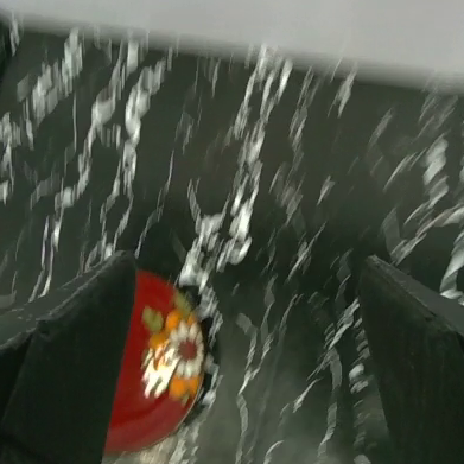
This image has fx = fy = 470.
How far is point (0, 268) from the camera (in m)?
0.485
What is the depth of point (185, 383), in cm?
40.7
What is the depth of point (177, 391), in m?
0.407
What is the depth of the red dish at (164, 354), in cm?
39.4
